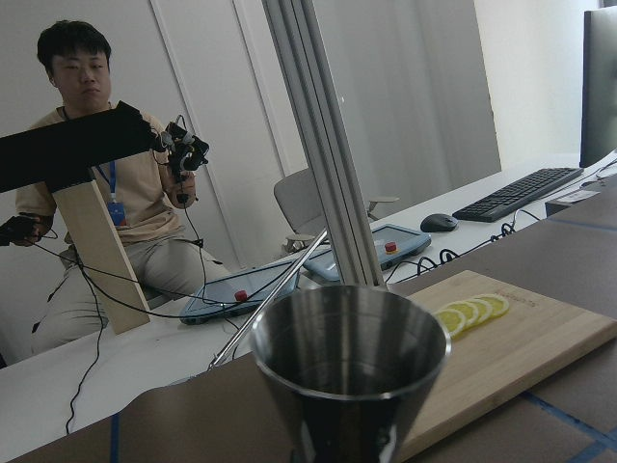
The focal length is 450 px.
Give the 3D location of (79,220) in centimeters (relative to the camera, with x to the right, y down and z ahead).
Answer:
(-56.8, -3.4, 110.9)

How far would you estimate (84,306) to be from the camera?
4.461 ft

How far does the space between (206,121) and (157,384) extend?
6.078 ft

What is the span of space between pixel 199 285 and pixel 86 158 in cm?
53.8

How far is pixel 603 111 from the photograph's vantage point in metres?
0.963

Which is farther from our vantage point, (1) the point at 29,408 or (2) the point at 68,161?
(2) the point at 68,161

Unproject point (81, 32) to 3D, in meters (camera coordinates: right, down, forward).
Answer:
(-0.705, -0.625, 1.384)

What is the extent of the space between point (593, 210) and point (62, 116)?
1608 millimetres

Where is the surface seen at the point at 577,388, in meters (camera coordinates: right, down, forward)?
(0.255, 0.146, 0.424)

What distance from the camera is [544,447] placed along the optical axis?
37.3 cm

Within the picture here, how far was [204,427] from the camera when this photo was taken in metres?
0.524

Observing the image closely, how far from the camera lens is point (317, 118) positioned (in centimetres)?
62.5

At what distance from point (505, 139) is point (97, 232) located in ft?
6.870

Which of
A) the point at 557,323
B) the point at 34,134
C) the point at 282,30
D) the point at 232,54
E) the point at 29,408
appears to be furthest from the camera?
the point at 232,54

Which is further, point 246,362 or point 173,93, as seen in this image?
point 173,93

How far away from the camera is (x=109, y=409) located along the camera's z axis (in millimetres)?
835

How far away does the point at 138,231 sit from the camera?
1583 mm

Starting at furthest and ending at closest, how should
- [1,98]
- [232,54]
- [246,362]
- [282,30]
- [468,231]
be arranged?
[232,54] > [1,98] > [468,231] > [246,362] > [282,30]

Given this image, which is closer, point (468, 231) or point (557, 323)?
point (557, 323)

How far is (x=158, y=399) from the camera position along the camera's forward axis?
24.04 inches

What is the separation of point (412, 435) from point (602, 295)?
333 millimetres

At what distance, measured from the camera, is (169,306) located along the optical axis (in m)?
1.265

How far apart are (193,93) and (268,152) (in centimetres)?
52.4
